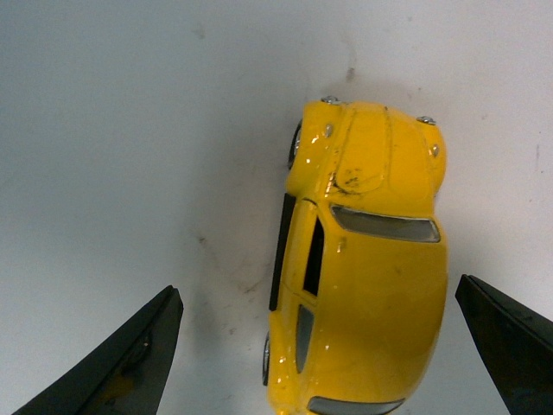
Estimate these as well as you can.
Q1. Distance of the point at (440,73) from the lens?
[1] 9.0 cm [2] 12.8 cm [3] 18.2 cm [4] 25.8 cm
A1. [2] 12.8 cm

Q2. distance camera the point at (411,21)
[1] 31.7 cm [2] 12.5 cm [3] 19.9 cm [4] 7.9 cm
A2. [2] 12.5 cm

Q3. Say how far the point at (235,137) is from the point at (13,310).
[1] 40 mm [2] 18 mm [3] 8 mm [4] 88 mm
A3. [4] 88 mm

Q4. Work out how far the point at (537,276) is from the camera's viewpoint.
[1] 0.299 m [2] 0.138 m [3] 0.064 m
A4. [2] 0.138 m

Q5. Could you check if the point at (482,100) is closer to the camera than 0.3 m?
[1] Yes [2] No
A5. [1] Yes

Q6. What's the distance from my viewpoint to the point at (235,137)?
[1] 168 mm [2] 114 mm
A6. [2] 114 mm

